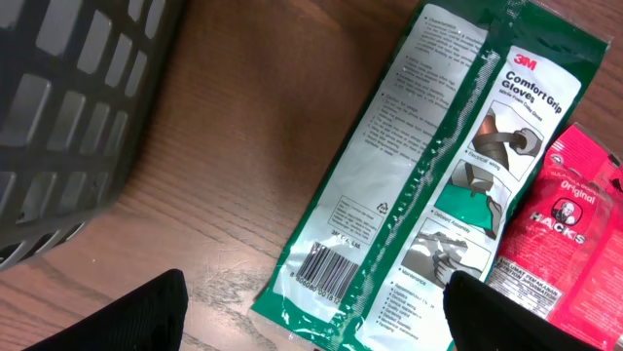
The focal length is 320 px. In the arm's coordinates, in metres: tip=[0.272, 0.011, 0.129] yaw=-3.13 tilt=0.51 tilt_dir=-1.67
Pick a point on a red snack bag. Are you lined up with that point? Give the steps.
Red snack bag: at (557, 273)
Where the gripper would land: (299, 231)
Error right in the picture ~ 0.172 m
Error up in the picture ~ -0.023 m
Picture right, in the arm's axes = (cos(yaw), sin(yaw)) = (cos(-3.13), sin(-3.13)) = (-1.000, -0.012)
Picture up, in the arm's axes = (-sin(yaw), cos(yaw)) = (0.012, -1.000)
Move = error right * picture right + error up * picture up = 0.172 * (-1.000, -0.012) + (-0.023) * (0.012, -1.000) = (-0.172, 0.021) m
New position = tip + move = (0.272, 0.011) + (-0.172, 0.021) = (0.100, 0.032) m
Distance to move = sqrt((-0.172)**2 + 0.021**2) = 0.173 m
Lined up (within 0.02 m)? 0.173 >= 0.02, so no
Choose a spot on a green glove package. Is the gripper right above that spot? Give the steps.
Green glove package: at (494, 64)
Where the gripper would land: (299, 231)
Error right in the picture ~ 0.137 m
Error up in the picture ~ 0.121 m
Picture right, in the arm's axes = (cos(yaw), sin(yaw)) = (cos(-3.13), sin(-3.13)) = (-1.000, -0.012)
Picture up, in the arm's axes = (-sin(yaw), cos(yaw)) = (0.012, -1.000)
Move = error right * picture right + error up * picture up = 0.137 * (-1.000, -0.012) + 0.121 * (0.012, -1.000) = (-0.136, -0.123) m
New position = tip + move = (0.272, 0.011) + (-0.136, -0.123) = (0.136, -0.112) m
Distance to move = sqrt((-0.136)**2 + (-0.123)**2) = 0.183 m
Lined up (within 0.02 m)? 0.183 >= 0.02, so no
